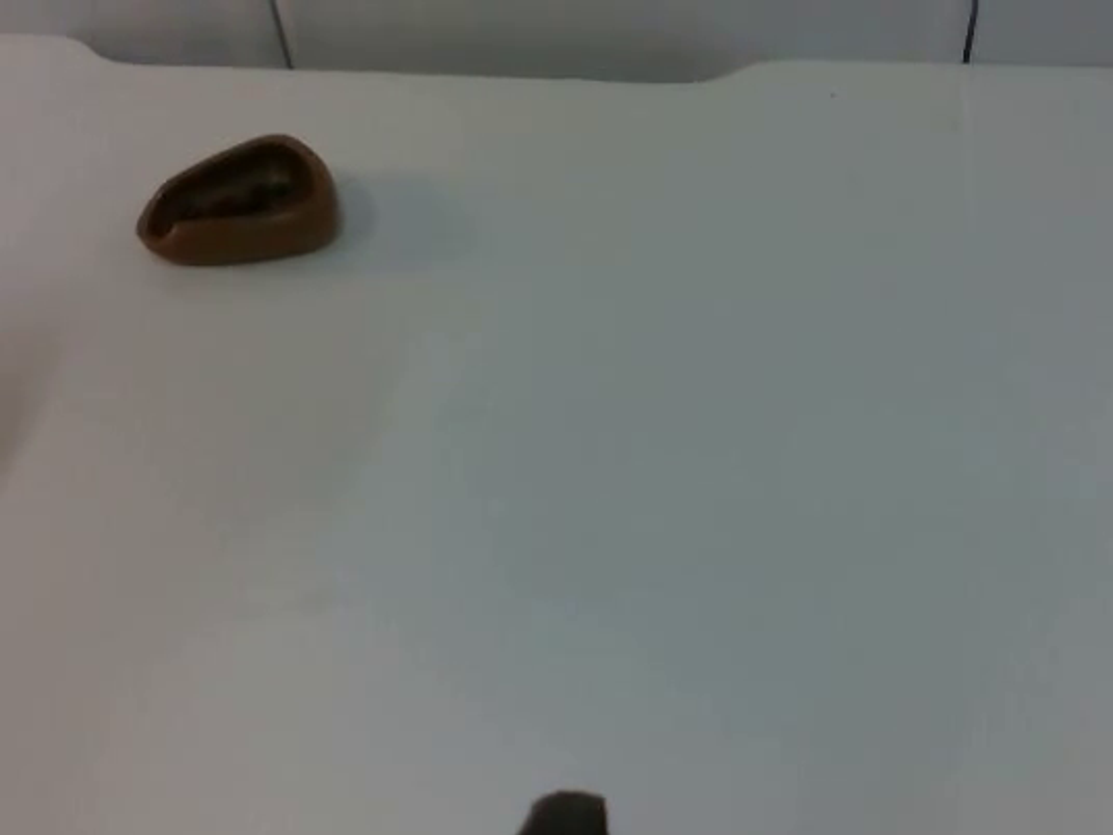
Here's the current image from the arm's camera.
Operator: The cup: how long?
[A] 20.1 centimeters
[B] 9.4 centimeters
Robot: B
Operator: Ignore everything else; how wide is the cup?
[A] 11.6 centimeters
[B] 2.5 centimeters
[C] 5.4 centimeters
Robot: C
Operator: Tell me the distance from the viewpoint to the cup.
[A] 33.0 centimeters
[B] 113.7 centimeters
[C] 61.2 centimeters
Robot: C
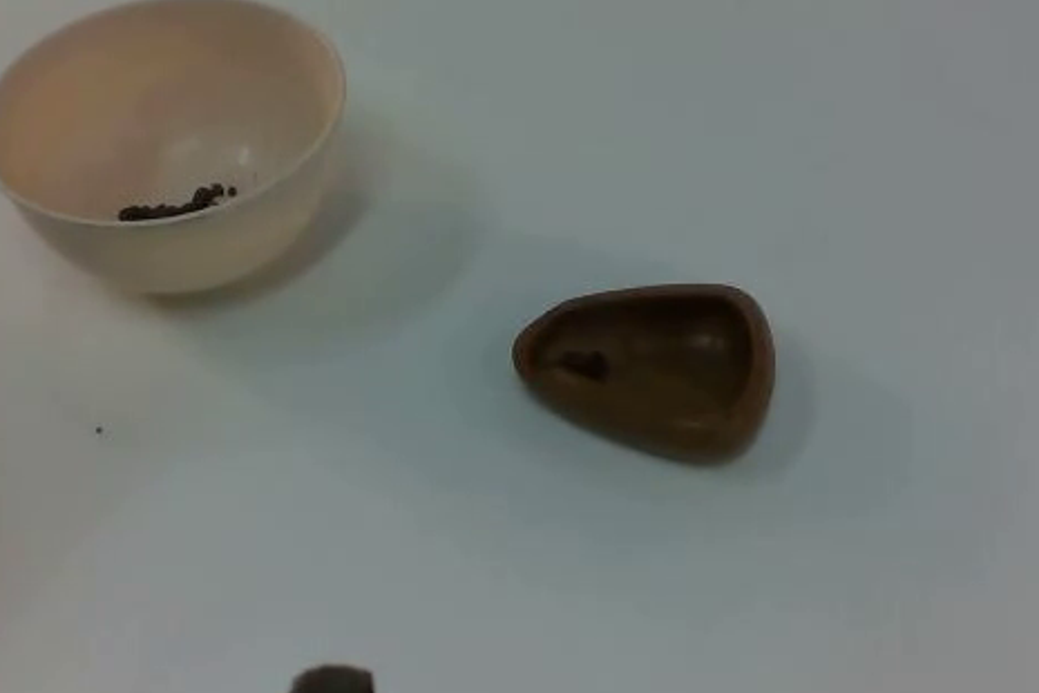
Operator: Tell me the distance from the viewpoint to the bowl.
[A] 61.1 centimeters
[B] 112.7 centimeters
Robot: A
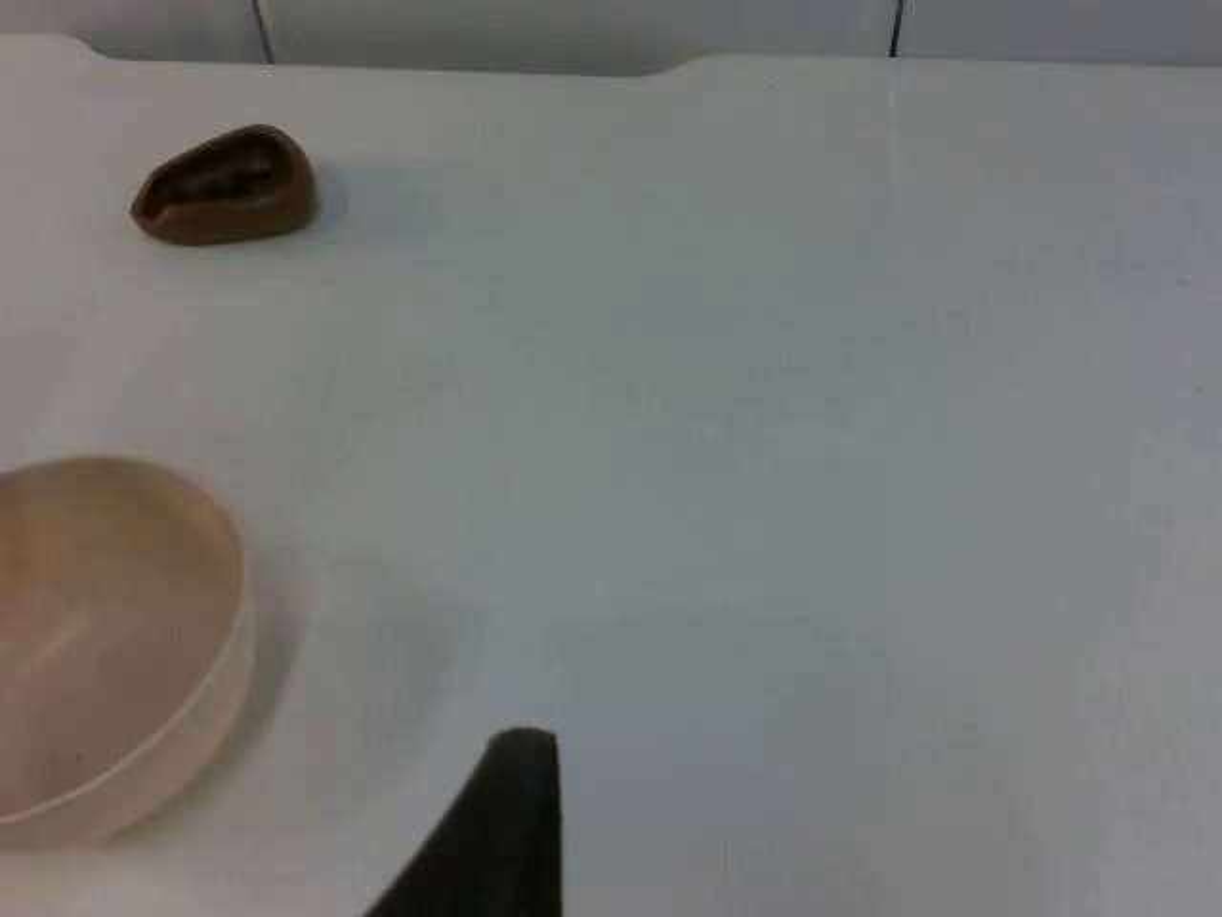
Operator: Tell me the distance from the viewpoint to the cup.
[A] 61.2 centimeters
[B] 110.3 centimeters
Robot: A
